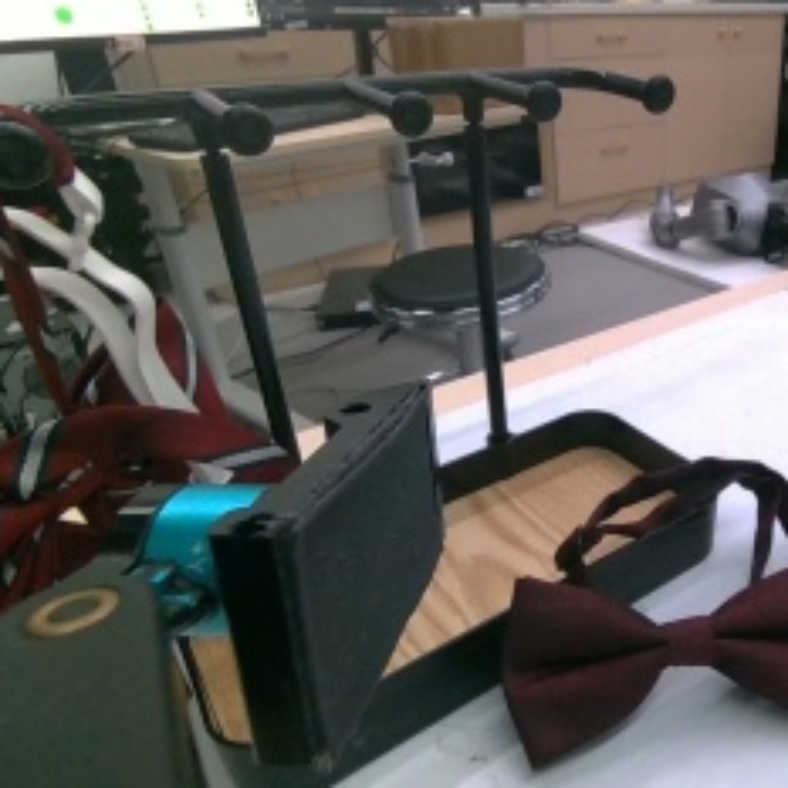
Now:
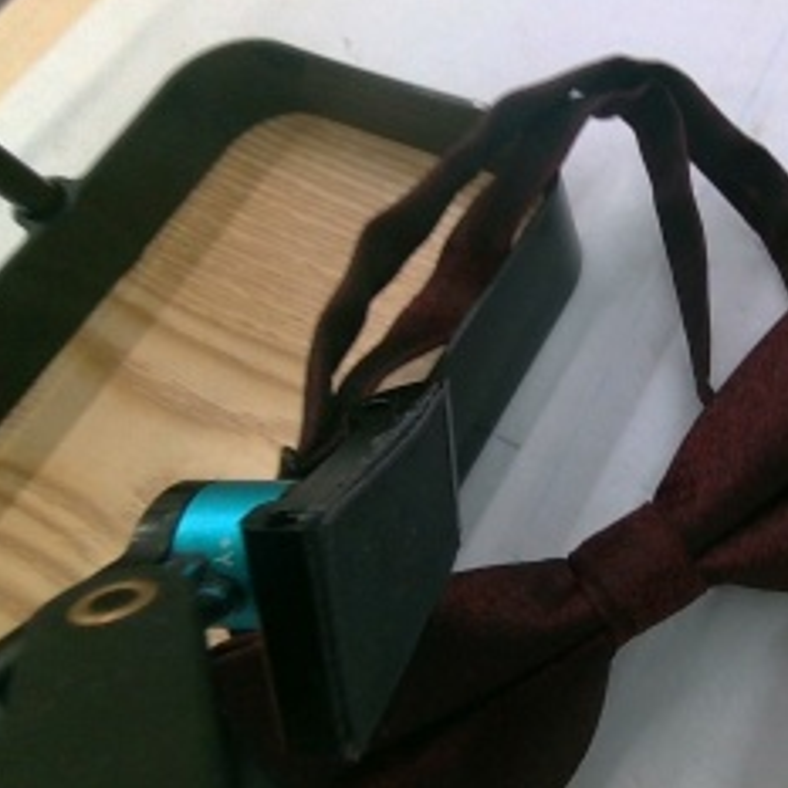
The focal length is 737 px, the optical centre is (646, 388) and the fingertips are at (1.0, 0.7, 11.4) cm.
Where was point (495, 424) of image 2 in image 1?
[640, 598]
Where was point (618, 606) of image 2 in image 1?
[676, 640]
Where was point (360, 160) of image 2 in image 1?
[625, 474]
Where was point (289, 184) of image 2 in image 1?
[590, 473]
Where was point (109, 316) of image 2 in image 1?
[489, 492]
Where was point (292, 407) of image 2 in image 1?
[552, 549]
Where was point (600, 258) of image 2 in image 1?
[720, 553]
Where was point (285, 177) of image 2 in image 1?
[589, 470]
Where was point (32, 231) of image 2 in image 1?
[487, 446]
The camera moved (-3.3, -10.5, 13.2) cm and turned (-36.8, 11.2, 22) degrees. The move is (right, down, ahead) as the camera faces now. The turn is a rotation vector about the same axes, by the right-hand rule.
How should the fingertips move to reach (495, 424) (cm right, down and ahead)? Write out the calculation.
In image 1: (640, 598)
Lens distortion: small
With the camera's turn undone = (640, 598) rotated by (36.8, -11.2, -22) degrees = (478, 133)
Shift in y = 133 − 424 = -291 px
Pixels from centre = 133 − 388 = -255 px
Depth = (focal length × move down − pixels from centre × move ahead) / shift = (737 × (-10.5) − (-255) × 13.2) / (-291) = (-7738.5 − (-3366)) / (-291) = -4372.5 / (-291) = 15.0 cm
Right of the camera = (x − centre x) × depth / focal length = (495 − 646) × 15.0 / 737 = -3.1 cm
Down from the camera = (y − centre y) × depth / focal length = (424 − 388) × 15.0 / 737 = 0.7 cm
Offset = (right, down, depth) − fingertips = (-3.1, 0.7, 15.0) − (1.0, 0.7, 11.4) = (-4.1, 0.0, 3.6) cm
Is that point where the fingertips would close? no
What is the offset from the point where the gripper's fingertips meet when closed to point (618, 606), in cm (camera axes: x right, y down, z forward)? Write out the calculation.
In image 1: (676, 640)
Lens distortion: small
With the camera's turn undone = (676, 640) rotated by (36.8, -11.2, -22) degrees = (529, 159)
Shift in y = 159 − 606 = -447 px
Pixels from centre = 159 − 388 = -229 px
Depth = (focal length × move down − pixels from centre × move ahead) / shift = (737 × (-10.5) − (-229) × 13.2) / (-447) = (-7738.5 − (-3022.8)) / (-447) = -4715.7 / (-447) = 10.5 cm
Right of the camera = (x − centre x) × depth / focal length = (618 − 646) × 10.5 / 737 = -0.4 cm
Down from the camera = (y − centre y) × depth / focal length = (606 − 388) × 10.5 / 737 = 3.1 cm
Offset = (right, down, depth) − fingertips = (-0.4, 3.1, 10.5) − (1.0, 0.7, 11.4) = (-1.4, 2.4, -0.9) cm
Is that point where the fingertips would close? no
